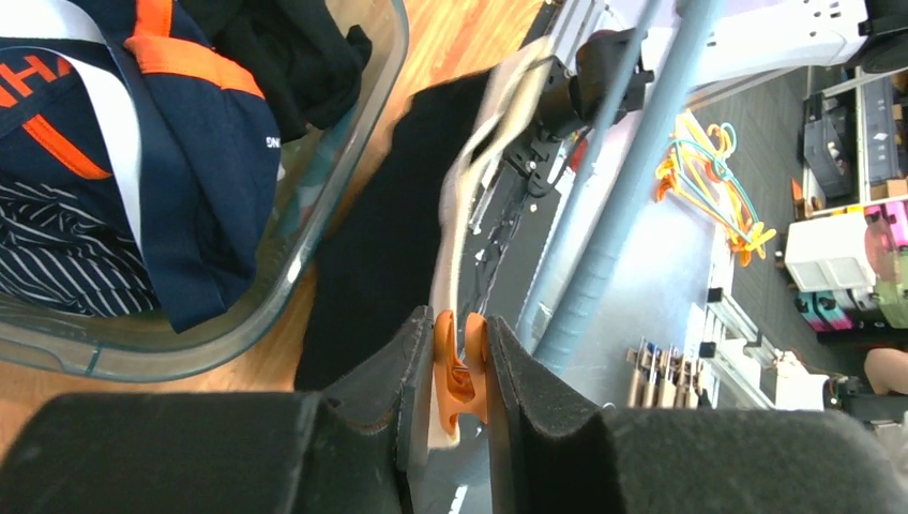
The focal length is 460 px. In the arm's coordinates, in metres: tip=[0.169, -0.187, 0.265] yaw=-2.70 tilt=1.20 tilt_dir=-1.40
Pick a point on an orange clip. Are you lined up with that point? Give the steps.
Orange clip: pixel (458, 379)
Spot straight below the gripper: (265, 347)
Gap right in the image ~ -0.010 m (as if seen from straight overhead; perspective puts the point's pixel right of the landing spot)
Gap up in the image ~ -0.019 m
Image right, in the arm's axes = (cos(yaw), sin(yaw)) = (cos(-2.70), sin(-2.70)) = (-0.904, -0.427)
Image up, in the arm's axes = (-sin(yaw), cos(yaw)) = (0.427, -0.904)
Move = gap right * image right + gap up * image up = -0.010 * (-0.904, -0.427) + (-0.019) * (0.427, -0.904) = (0.001, 0.021) m
New position = tip + move = (0.169, -0.187) + (0.001, 0.021) = (0.170, -0.166) m
Length of the move = sqrt(0.001**2 + 0.021**2) = 0.021 m
Lined up (within 0.02 m)? 0.021 >= 0.02, so no
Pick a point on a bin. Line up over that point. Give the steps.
Bin: pixel (127, 348)
Spot straight below the gripper: (265, 347)
Gap right in the image ~ -0.087 m
Gap up in the image ~ -0.009 m
Image right, in the arm's axes = (cos(yaw), sin(yaw)) = (cos(-2.70), sin(-2.70)) = (-0.904, -0.427)
Image up, in the arm's axes = (-sin(yaw), cos(yaw)) = (0.427, -0.904)
Move = gap right * image right + gap up * image up = -0.087 * (-0.904, -0.427) + (-0.009) * (0.427, -0.904) = (0.075, 0.045) m
New position = tip + move = (0.169, -0.187) + (0.075, 0.045) = (0.244, -0.142) m
Length of the move = sqrt(0.075**2 + 0.045**2) = 0.087 m
Already lined up (within 0.02 m)? 0.087 >= 0.02, so no
